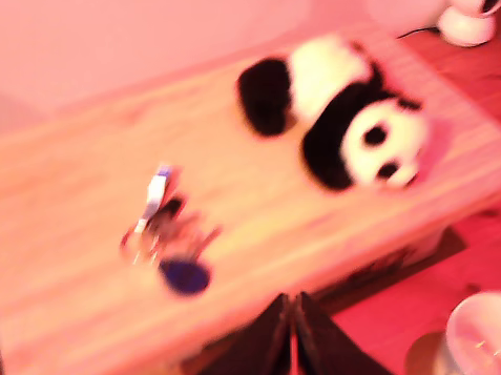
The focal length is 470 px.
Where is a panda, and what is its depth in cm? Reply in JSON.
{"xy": [366, 138], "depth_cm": 37.9}
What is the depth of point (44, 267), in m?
0.363
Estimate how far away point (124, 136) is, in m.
0.449
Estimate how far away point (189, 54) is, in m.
0.641
